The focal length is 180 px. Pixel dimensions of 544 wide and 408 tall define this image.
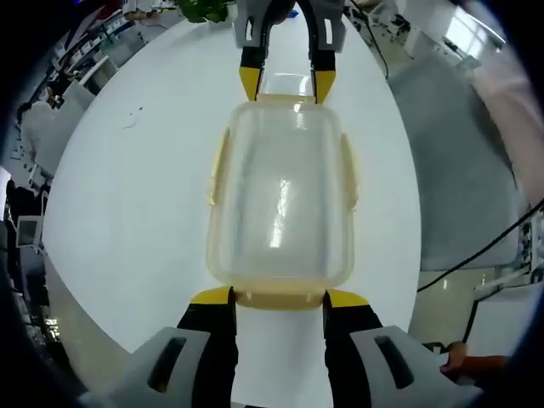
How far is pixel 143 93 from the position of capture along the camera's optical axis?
0.32 metres

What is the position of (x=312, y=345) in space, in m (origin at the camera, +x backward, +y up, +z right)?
(-0.168, -0.174, 0.043)

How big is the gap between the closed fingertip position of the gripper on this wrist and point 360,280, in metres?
0.13

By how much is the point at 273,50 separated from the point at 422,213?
0.50 meters

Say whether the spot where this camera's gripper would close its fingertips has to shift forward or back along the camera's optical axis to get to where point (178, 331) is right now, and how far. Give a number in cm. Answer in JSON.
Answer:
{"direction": "back", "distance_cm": 7.1}

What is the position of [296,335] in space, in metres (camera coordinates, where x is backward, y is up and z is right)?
(-0.174, -0.157, 0.022)

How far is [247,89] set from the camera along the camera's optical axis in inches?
6.14

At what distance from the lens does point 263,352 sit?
167 mm

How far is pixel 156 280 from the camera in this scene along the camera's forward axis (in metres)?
0.19

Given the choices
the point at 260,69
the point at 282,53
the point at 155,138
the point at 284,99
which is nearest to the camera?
the point at 260,69

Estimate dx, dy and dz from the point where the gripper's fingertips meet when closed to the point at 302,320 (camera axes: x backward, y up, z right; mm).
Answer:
(-55, -87, 32)

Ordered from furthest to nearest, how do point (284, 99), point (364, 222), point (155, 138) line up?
point (155, 138) > point (364, 222) > point (284, 99)

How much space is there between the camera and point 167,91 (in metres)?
0.31

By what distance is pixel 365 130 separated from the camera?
0.26 m

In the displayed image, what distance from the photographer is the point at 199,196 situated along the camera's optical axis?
0.743 feet

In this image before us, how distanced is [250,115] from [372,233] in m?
0.21

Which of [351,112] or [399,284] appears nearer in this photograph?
[399,284]

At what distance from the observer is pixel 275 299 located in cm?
10.8

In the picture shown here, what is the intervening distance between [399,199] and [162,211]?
342 mm

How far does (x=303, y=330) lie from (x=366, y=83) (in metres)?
0.47

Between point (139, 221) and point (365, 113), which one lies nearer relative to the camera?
point (139, 221)

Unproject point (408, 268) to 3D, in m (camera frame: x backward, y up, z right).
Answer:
(-0.192, -0.090, 0.183)

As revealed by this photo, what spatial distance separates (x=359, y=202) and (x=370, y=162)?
0.07 metres

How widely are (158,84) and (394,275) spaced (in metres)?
0.65

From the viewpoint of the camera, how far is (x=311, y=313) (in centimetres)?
18.2

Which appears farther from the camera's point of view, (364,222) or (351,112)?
(351,112)

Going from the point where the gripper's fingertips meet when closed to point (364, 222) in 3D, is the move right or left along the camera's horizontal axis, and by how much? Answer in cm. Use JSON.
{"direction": "right", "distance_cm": 11.4}
